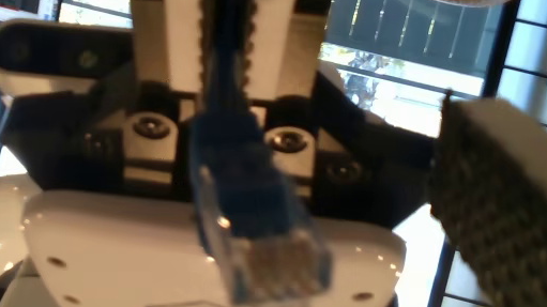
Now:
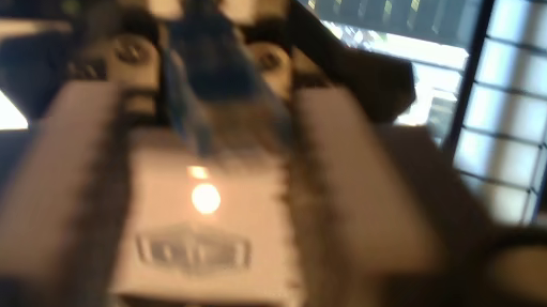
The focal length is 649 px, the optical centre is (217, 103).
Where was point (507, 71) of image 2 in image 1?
[525, 100]
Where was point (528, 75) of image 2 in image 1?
[546, 106]
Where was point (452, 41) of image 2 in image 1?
[469, 69]
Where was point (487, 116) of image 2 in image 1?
hidden
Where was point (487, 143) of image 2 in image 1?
hidden
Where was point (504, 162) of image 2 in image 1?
hidden
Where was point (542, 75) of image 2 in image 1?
out of view
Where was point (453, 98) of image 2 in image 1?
hidden
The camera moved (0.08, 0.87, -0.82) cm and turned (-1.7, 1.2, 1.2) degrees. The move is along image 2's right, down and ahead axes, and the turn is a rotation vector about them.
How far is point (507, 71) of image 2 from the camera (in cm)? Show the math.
Match in image 1: (525, 100)
Lens distortion: small
With the camera's turn undone = (525, 100) rotated by (1.7, -1.2, -1.2) degrees = (508, 75)
Shift in y = 75 - 71 = 4 px, too small to triangulate
Depth by eye: about 217.2 cm
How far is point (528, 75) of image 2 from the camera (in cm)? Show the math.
Match in image 1: (546, 106)
Lens distortion: small
With the camera's turn undone = (546, 106) rotated by (1.7, -1.2, -1.2) degrees = (529, 80)
Shift in y = 80 - 75 = 5 px, too small to triangulate
Depth by eye: about 214.6 cm
